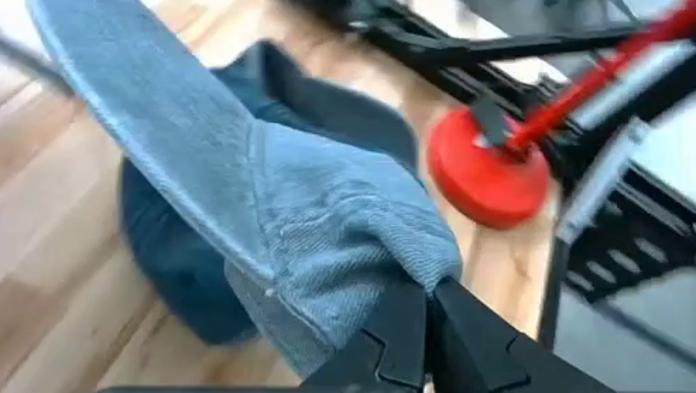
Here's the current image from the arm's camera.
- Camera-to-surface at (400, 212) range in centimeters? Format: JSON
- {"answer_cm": 11.0}
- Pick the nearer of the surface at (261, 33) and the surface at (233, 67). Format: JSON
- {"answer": "surface at (233, 67)"}
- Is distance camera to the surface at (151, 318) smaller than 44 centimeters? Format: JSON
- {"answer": true}
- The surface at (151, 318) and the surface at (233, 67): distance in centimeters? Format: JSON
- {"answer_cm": 20.4}
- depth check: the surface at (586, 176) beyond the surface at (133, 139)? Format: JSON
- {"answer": true}
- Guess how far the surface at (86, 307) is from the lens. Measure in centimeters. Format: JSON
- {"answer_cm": 31.9}
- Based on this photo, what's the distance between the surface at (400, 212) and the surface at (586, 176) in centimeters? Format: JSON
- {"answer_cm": 48.5}
